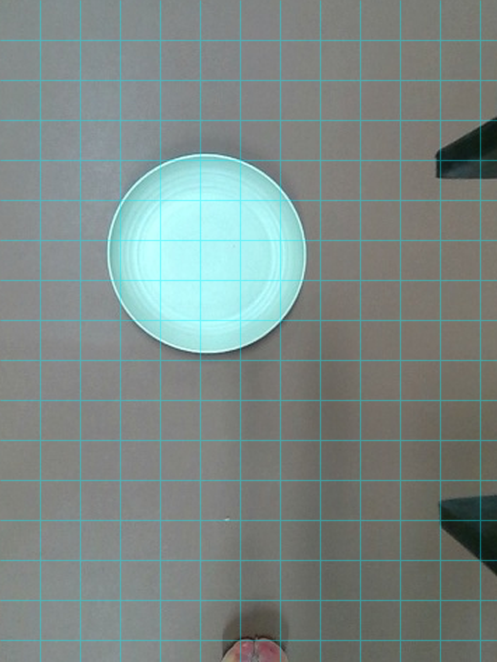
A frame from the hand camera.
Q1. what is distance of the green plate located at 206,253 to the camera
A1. Approximately 62.0 centimetres.

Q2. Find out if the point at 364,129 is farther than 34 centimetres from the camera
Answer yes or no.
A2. Yes.

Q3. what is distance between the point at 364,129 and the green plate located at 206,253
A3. Approximately 24.6 centimetres.

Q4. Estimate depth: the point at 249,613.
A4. Approximately 67.1 centimetres.

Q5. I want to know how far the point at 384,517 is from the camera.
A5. Approximately 68.7 centimetres.

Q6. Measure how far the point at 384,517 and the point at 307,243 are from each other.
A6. Approximately 35.4 centimetres.

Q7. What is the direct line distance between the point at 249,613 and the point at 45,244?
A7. Approximately 49.9 centimetres.

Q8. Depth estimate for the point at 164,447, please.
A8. Approximately 63.7 centimetres.

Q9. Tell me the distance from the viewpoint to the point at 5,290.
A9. Approximately 59.5 centimetres.

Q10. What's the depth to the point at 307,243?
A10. Approximately 64.3 centimetres.

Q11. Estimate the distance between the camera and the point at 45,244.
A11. Approximately 59.7 centimetres.

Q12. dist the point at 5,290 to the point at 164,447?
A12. Approximately 25.2 centimetres.

